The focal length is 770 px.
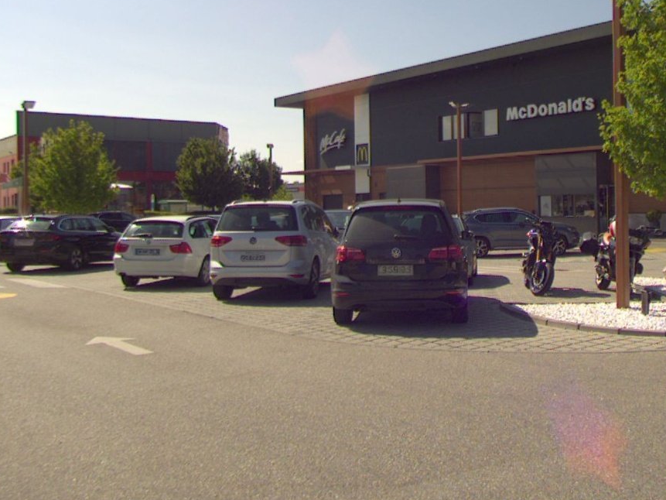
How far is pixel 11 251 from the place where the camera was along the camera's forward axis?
20.2 m

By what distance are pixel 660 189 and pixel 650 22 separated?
6.89ft

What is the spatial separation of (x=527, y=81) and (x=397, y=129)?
10.5 m

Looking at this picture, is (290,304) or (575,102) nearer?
(290,304)

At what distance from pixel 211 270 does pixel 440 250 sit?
16.1 feet

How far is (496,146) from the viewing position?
40405mm

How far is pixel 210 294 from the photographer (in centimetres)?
1413

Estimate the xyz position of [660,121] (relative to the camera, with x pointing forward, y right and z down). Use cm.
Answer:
(890, 396, -148)

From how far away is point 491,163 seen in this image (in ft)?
134

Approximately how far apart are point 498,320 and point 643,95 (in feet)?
10.6

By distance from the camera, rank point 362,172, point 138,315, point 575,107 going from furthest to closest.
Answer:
point 362,172
point 575,107
point 138,315

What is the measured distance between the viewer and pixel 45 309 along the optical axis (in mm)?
11965

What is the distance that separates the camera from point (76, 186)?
3233cm

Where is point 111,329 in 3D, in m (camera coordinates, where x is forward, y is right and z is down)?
(9.79, -2.70, 0.92)

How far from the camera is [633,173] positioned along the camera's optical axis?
9670 mm

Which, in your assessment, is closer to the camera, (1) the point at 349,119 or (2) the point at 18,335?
(2) the point at 18,335

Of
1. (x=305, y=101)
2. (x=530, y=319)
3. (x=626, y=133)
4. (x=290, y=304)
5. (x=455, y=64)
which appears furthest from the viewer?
(x=305, y=101)

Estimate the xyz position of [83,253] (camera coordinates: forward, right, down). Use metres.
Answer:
(21.35, -6.69, 0.06)

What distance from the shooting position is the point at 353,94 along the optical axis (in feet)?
166

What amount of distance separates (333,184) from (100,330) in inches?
1718

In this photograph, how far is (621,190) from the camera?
1003 cm

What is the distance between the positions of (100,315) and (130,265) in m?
4.25

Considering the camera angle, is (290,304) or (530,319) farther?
(290,304)
